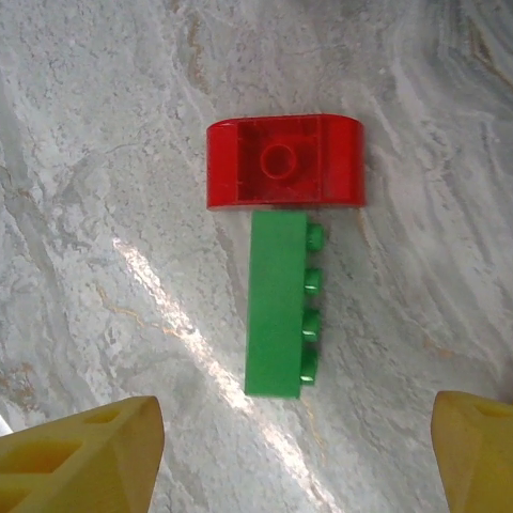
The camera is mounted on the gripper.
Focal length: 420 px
> If a scanner read this picture from top to bottom, which of the green lego at (x=279, y=305) or the rounded red lego at (x=284, y=162) would get scanned first?
the rounded red lego
> If you slide a sheet of paper up over the printed photo from its bottom edge, which of the green lego at (x=279, y=305) or the rounded red lego at (x=284, y=162) gets hidden first?
the green lego
